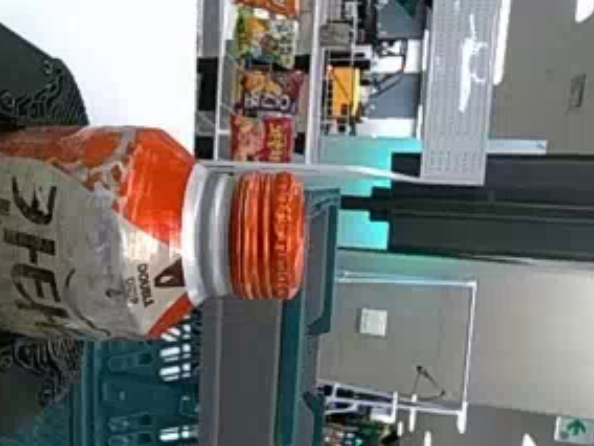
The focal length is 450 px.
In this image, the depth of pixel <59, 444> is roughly 30cm.
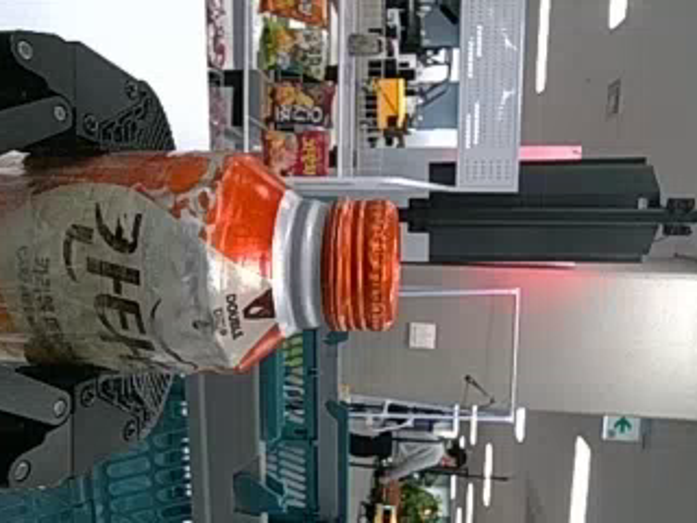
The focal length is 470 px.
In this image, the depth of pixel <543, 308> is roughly 225cm.
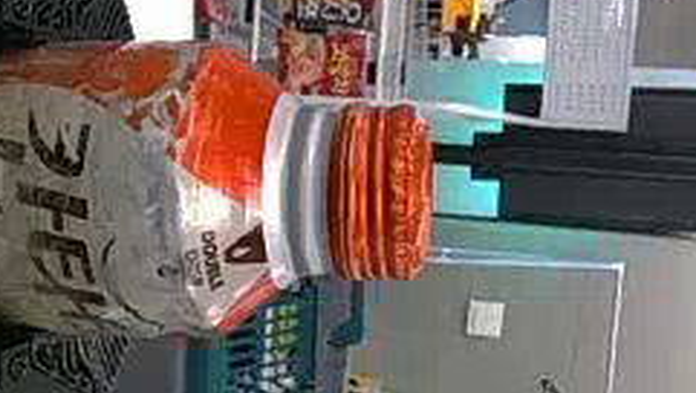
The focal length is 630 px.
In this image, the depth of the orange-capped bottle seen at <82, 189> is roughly 12cm.
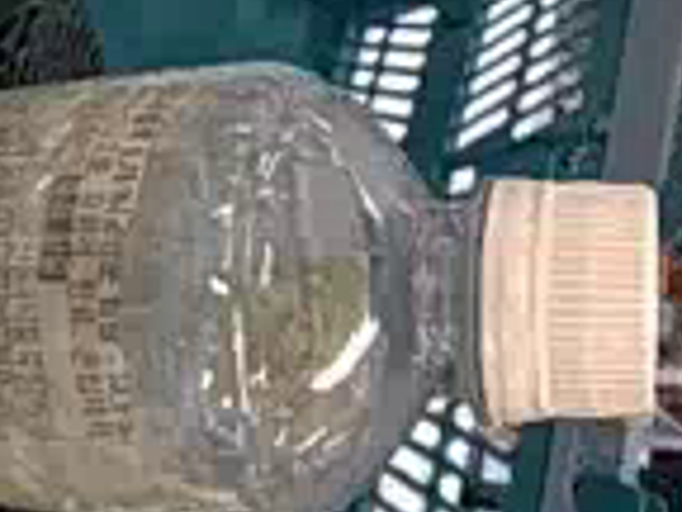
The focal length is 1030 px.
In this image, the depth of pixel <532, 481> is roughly 34cm.
